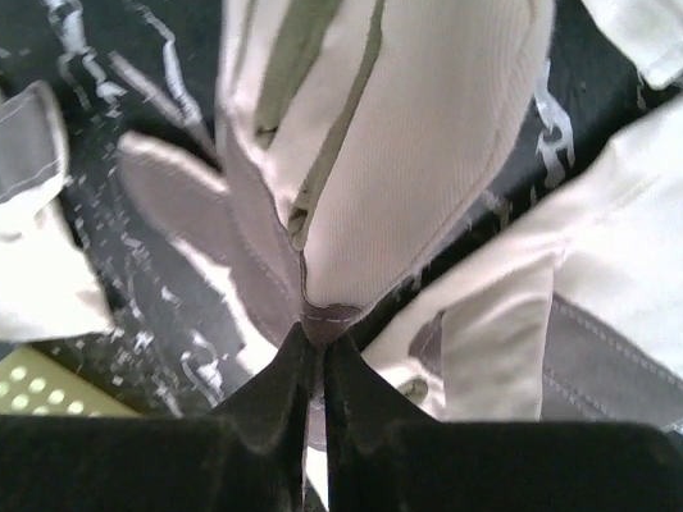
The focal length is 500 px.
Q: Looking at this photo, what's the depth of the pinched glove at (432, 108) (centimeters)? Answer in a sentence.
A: I'd estimate 14.1 centimeters.
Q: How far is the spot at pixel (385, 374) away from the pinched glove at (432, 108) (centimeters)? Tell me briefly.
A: About 15.9 centimeters, straight-line.
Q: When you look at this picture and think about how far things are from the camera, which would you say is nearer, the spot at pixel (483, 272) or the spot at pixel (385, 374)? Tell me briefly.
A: The spot at pixel (483, 272).
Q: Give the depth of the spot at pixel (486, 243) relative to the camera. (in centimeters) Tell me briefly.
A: Close to 22.1 centimeters.
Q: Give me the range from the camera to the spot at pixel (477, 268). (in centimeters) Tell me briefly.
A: Somewhere near 21.4 centimeters.
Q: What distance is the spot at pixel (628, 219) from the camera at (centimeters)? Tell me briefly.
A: 18.5 centimeters from the camera.
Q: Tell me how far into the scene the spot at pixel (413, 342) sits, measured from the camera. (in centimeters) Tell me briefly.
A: Close to 24.8 centimeters.
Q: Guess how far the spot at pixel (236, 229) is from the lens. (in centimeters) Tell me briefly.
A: Maybe 24.3 centimeters.
